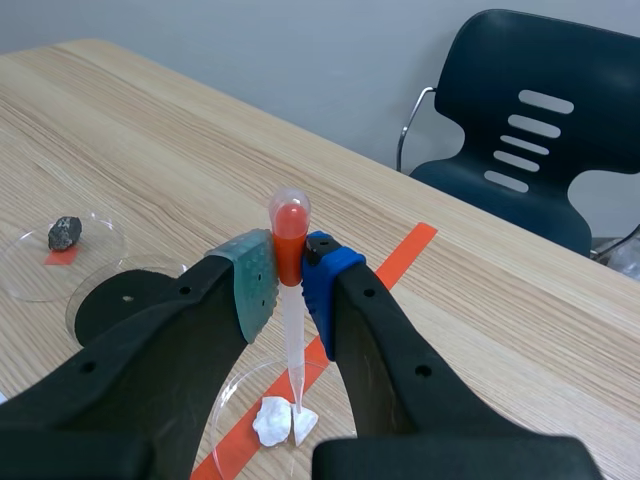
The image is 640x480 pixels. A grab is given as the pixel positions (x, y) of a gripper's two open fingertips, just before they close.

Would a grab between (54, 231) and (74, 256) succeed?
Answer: Yes

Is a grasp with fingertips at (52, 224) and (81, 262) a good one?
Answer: Yes

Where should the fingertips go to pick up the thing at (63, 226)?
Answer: [[36, 251], [98, 228]]

